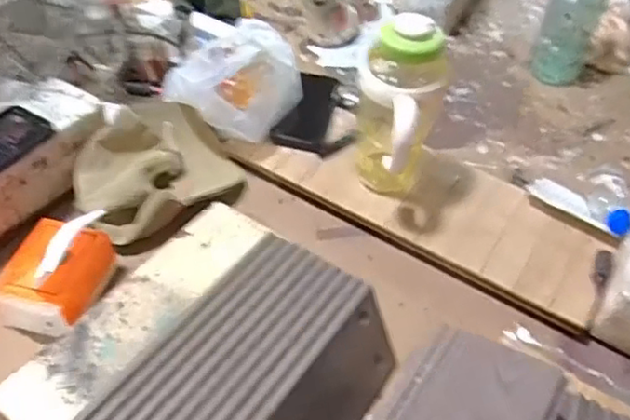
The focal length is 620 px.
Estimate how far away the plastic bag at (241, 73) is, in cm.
85.9
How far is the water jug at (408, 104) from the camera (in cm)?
77.1
